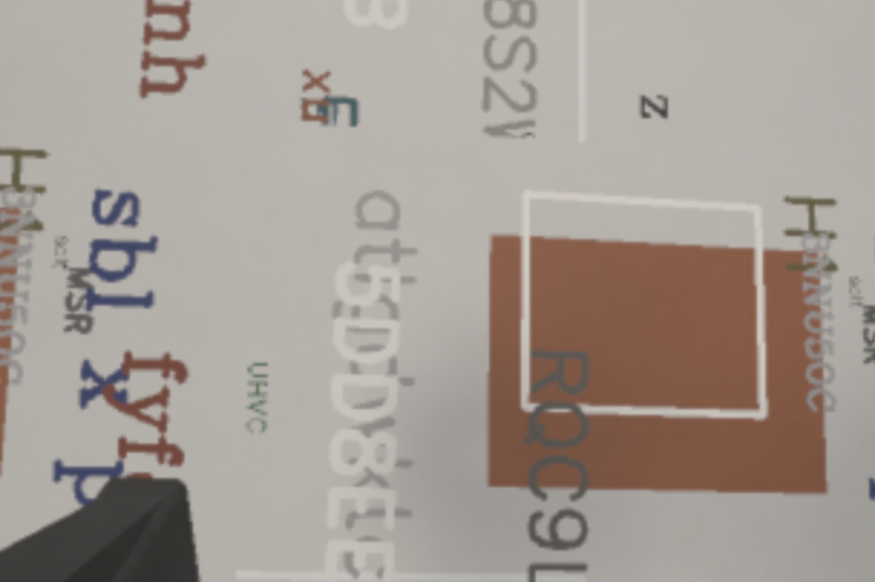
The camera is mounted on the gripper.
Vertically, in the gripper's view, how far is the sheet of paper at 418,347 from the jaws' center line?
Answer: 0.3cm up
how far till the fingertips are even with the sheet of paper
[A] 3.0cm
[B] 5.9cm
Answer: [B]
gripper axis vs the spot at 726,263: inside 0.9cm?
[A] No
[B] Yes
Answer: [A]
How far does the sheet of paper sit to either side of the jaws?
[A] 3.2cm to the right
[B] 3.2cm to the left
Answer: [B]
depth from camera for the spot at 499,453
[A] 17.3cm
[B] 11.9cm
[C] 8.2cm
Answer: [A]
